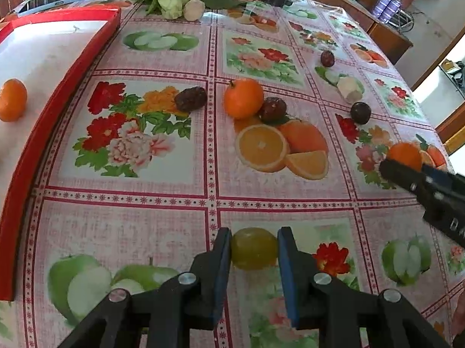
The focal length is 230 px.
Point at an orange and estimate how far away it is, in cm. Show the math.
Position in the image: (262, 148)
Edges: (236, 140), (286, 154)
Size in pixels = √((286 - 236)² + (154 - 140)²) = 52 px
Real size ≈ 4.2 cm
Distance = focal length · real size / size in pixels = 230 · 4.2 / 52 = 18.6 cm
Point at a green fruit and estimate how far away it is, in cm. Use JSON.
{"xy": [68, 267], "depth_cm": 9.4}
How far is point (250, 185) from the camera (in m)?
0.163
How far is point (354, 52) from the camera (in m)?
0.368
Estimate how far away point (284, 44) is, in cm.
29.4
